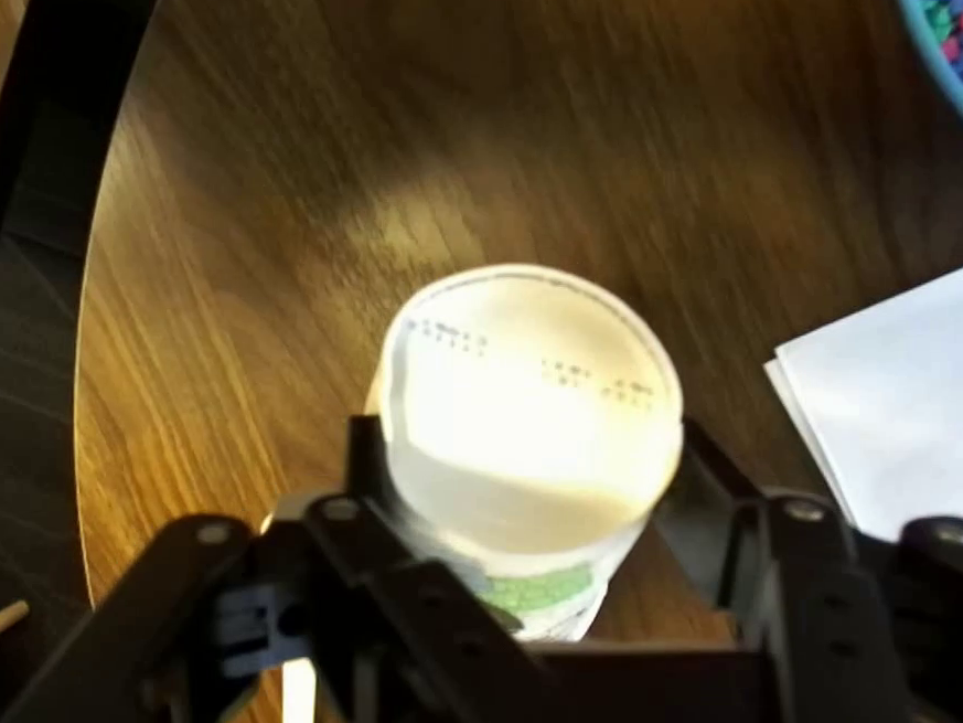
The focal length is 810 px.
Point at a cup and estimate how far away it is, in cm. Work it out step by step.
Location: (524, 393)
Edges: (381, 363), (648, 512)
Size in the image = sqrt((648 - 381)**2 + (512 - 363)**2) = 306 px
Physical size ~ 5.6 cm
Distance from the camera = focal length * physical size / size in the image = 810 * 5.6 / 306 = 14.8 cm
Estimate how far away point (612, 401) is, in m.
0.154
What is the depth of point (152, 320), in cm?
30.2
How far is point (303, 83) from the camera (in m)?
0.277
